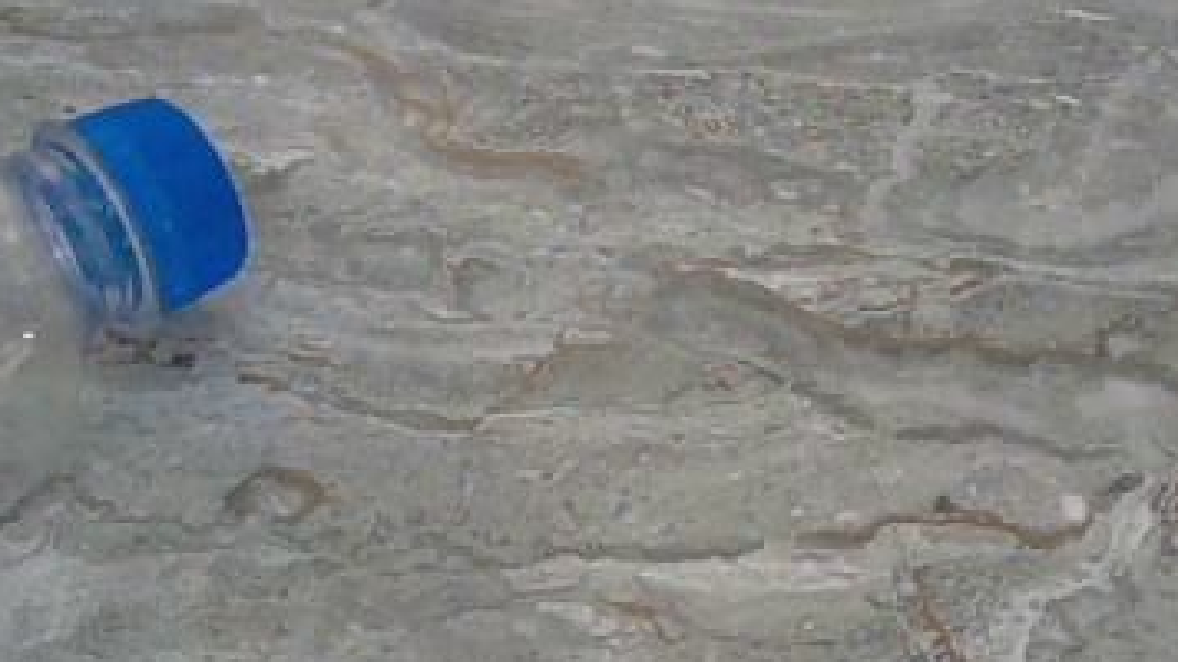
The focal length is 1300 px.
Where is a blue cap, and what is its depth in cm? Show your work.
Position in the image: (163, 167)
Endpoints: (127, 104), (215, 286)
Size in the image = √((215 - 127)² + (286 - 104)²) = 202 px
Actual size ≈ 2.8 cm
Depth = focal length × actual size / size in the image = 1300 × 2.8 / 202 = 18.0 cm
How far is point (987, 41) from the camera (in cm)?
29.1
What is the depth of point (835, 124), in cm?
26.5
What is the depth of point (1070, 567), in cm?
19.7
